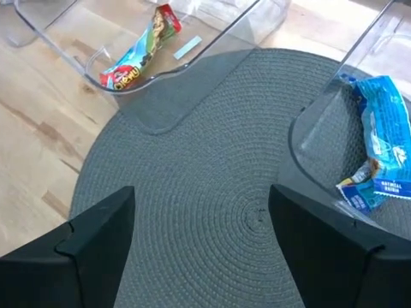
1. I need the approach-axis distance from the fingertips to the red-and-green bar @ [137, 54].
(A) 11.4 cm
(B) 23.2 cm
B
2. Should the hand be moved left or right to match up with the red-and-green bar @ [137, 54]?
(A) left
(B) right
A
